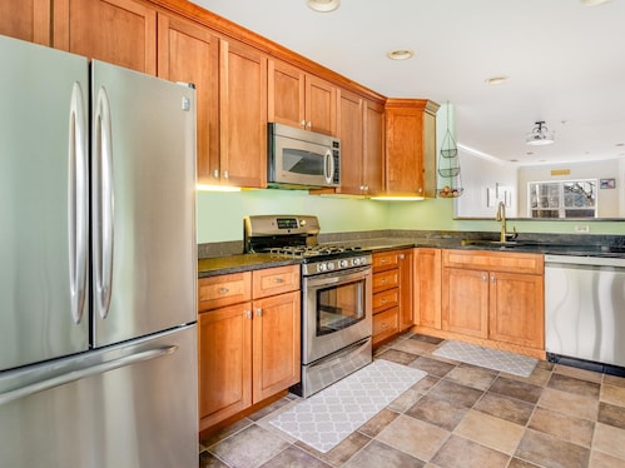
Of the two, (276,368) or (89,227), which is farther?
(276,368)

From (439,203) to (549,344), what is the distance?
5.90 ft

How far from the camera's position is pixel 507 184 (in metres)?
9.38

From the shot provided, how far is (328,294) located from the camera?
9.11 feet

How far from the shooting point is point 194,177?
1.76 m

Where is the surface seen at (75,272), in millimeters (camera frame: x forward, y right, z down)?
(1391, -809, 130)

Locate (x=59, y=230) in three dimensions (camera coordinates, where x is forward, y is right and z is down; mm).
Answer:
(1355, -842, -12)

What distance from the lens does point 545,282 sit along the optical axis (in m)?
3.07

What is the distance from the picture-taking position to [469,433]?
2.12 metres

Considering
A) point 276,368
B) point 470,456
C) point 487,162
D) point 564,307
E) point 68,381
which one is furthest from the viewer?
point 487,162

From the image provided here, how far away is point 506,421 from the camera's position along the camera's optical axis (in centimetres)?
222

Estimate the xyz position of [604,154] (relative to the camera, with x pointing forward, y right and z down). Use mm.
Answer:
(7711, 6240, -1699)

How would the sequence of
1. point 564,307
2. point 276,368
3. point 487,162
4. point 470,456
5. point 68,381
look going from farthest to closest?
point 487,162 → point 564,307 → point 276,368 → point 470,456 → point 68,381

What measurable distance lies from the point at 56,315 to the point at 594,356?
3.47 metres

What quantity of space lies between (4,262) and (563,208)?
1097 centimetres

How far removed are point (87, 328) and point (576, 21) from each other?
3.01m

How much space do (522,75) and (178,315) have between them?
3.25m

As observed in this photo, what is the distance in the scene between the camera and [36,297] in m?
1.32

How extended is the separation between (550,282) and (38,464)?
335 cm

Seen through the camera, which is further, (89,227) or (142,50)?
(142,50)

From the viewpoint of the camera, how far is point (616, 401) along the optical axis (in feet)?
7.90

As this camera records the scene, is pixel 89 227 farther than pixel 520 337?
No

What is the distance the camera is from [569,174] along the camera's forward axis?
29.8 ft
